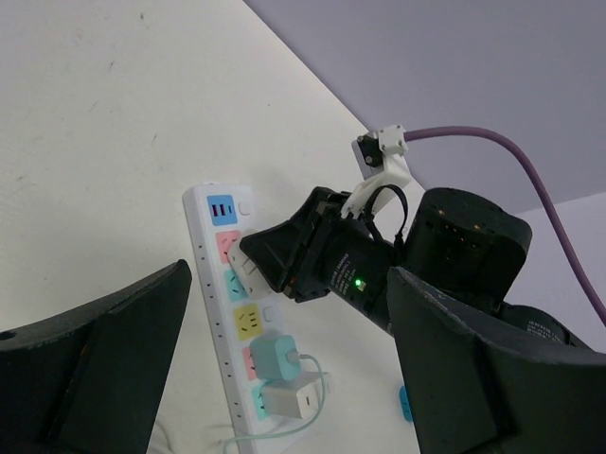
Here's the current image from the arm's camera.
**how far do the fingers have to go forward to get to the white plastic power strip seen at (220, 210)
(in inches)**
7.6 inches.

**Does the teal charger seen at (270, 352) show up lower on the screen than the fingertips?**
Yes.

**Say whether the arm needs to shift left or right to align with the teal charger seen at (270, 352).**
Left.

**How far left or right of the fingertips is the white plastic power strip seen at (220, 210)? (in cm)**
Left by 8.6 centimetres.

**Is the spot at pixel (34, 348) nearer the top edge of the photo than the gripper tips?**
No.

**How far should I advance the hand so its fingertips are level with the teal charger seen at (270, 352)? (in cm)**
6.3 centimetres.

